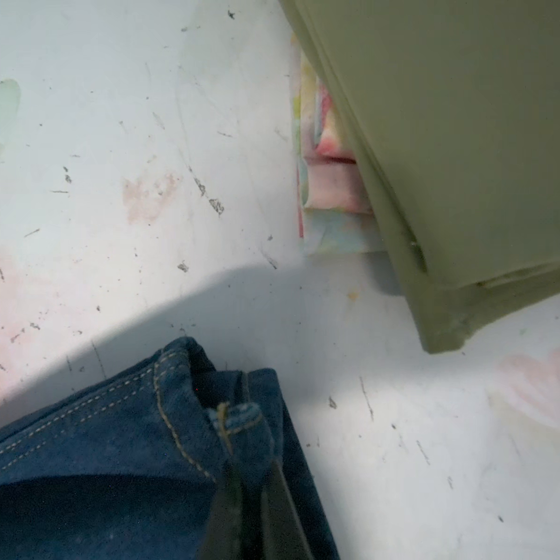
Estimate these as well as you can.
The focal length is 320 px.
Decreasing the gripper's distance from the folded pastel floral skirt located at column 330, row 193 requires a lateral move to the right.
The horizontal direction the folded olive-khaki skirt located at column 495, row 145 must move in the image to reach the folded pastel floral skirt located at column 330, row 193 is left.
